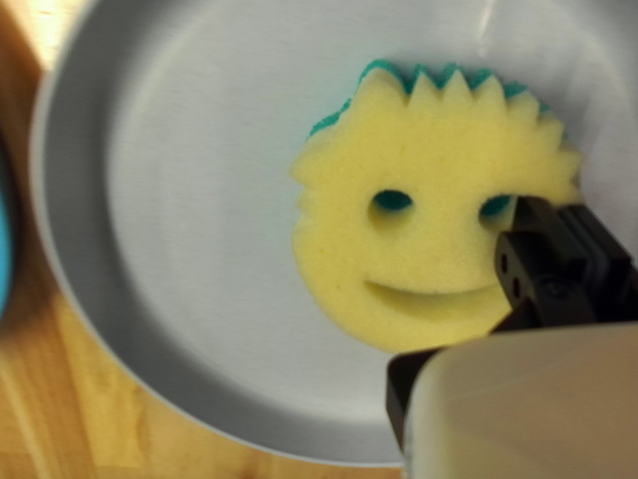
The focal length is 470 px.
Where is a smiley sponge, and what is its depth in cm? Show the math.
Position in the image: (418, 163)
Opposite edges: (341, 327), (500, 82)
Span in pixels = sqrt((500 - 341)**2 + (327 - 82)**2) = 292 px
Real span ~ 9.4 cm
Distance = focal length * real span / span in pixels = 470 * 9.4 / 292 = 15.1 cm
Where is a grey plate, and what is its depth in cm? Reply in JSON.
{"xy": [193, 85], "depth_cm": 16.6}
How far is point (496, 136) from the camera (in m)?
0.14
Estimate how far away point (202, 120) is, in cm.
17.3
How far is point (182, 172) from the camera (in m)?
0.18
